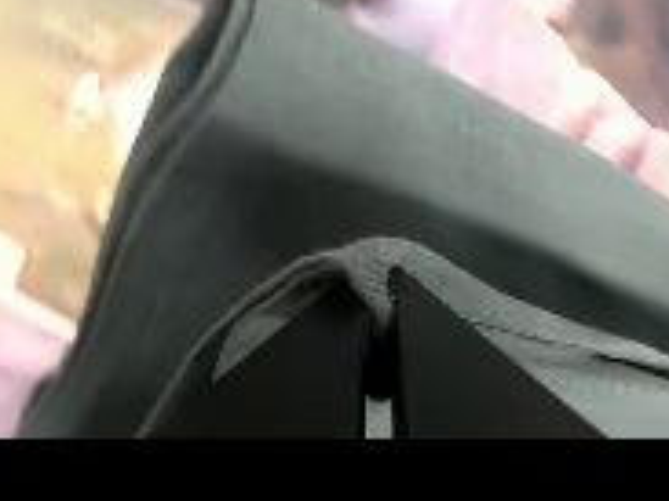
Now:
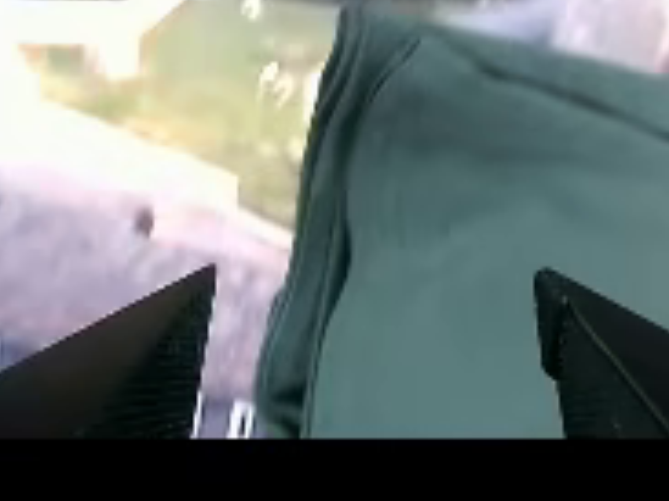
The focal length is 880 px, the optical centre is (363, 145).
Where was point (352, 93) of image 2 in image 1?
[176, 117]
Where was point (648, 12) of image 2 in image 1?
[540, 74]
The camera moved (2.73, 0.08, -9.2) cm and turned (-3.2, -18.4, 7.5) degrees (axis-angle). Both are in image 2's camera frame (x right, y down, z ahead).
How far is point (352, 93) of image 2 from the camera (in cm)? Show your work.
In image 1: (176, 117)
Lens distortion: small
Without the rotation = (176, 117) rotated by (3.2, 18.4, -7.5) degrees = (456, 74)
Disparity in x = 456 - 352 = 104 px
Pixels from centre = 456 - 363 = 93 px
Depth = (focal length × move right - pixels from centre × move ahead) / disparity = (880 × 2.73 - 93 × (-9.2)) / 104 = (2402.4 - (-855.6)) / 104 = 3258 / 104 = 31.3 cm
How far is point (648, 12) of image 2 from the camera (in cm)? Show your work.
In image 1: (540, 74)
Lens distortion: small
Without the rotation = (540, 74) rotated by (3.2, 18.4, -7.5) degrees = (852, -34)
Disparity in x = 852 - 648 = 204 px
Pixels from centre = 852 - 363 = 489 px
Depth = (focal length × move right - pixels from centre × move ahead) / disparity = (880 × 2.73 - 489 × (-9.2)) / 204 = (2402.4 - (-4498.8)) / 204 = 6901.2 / 204 = 33.8 cm
